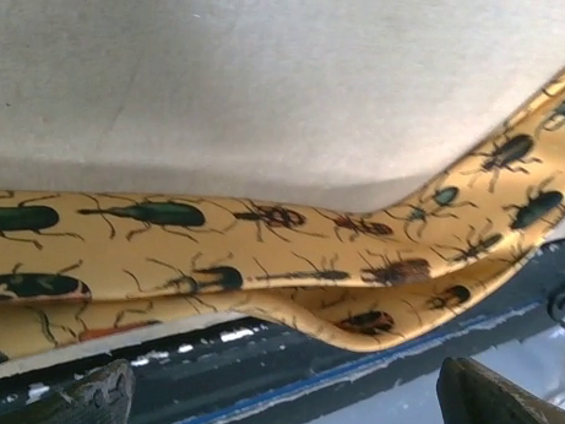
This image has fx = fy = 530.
tool tip to the fabric @ column 92, row 265, distance please
Options: 0.060 meters | 0.026 meters | 0.040 meters
0.060 meters
